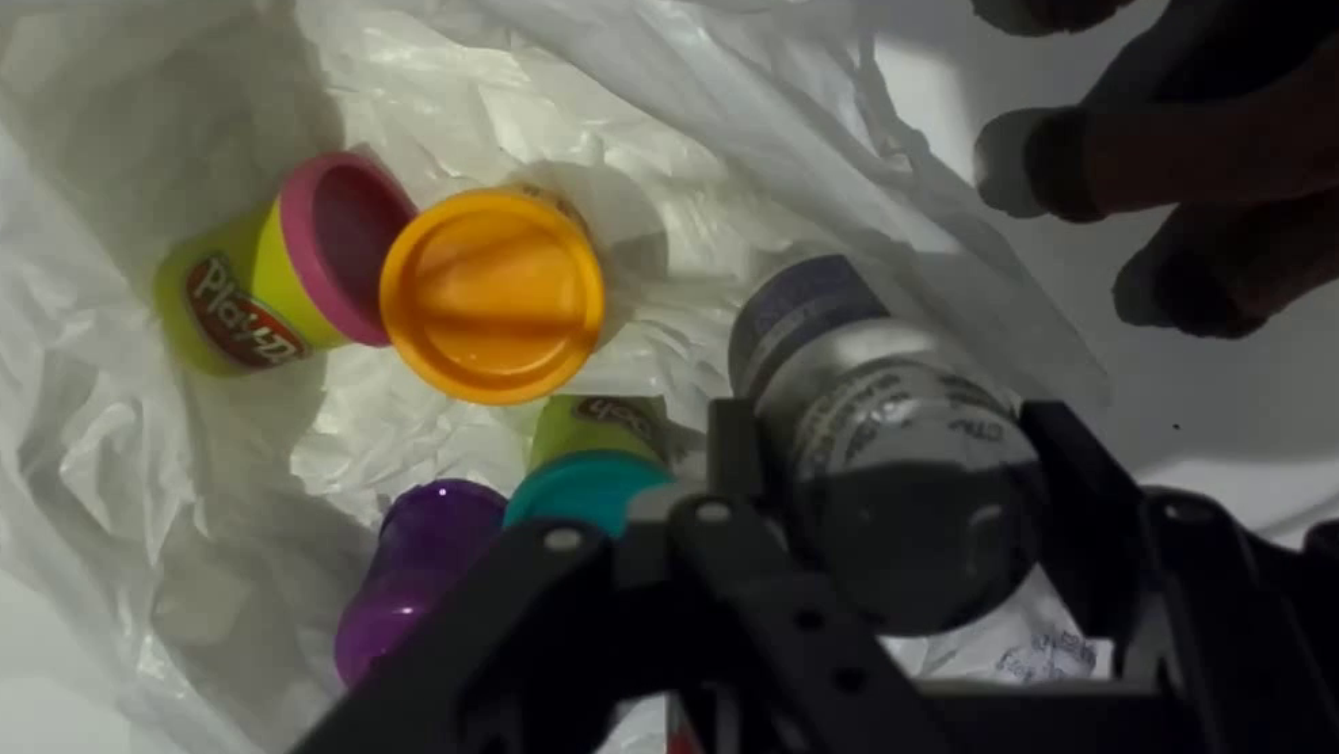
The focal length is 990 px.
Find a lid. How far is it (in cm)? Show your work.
Pixel: (492, 277)
Edges: (380, 296), (603, 296)
Size in pixels = 603 − 380 = 223 px
True size ≈ 5.0 cm
Depth = focal length × true size ÷ size in pixels = 990 × 5.0 ÷ 223 = 22.2 cm
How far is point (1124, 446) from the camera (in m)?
0.318
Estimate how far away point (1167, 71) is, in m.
0.267
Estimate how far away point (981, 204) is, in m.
0.283
